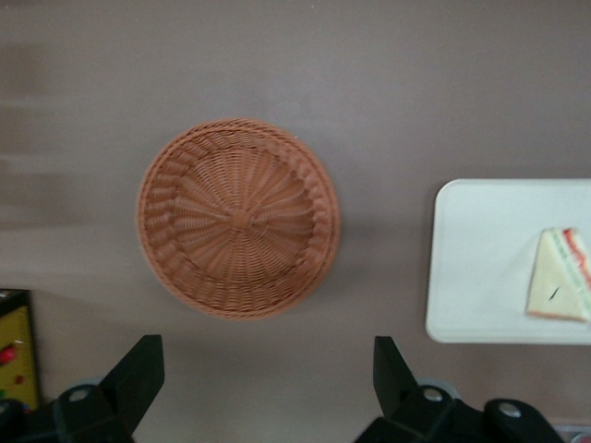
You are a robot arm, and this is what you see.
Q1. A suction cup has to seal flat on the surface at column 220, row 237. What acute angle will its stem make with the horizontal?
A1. 87°.

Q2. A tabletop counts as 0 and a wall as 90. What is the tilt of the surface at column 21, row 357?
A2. 90°.

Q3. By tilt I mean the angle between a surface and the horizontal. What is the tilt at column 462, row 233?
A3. 1°.

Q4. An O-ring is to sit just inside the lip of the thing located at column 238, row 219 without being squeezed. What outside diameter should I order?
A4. 27 cm.

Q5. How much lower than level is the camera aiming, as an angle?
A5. 80°.

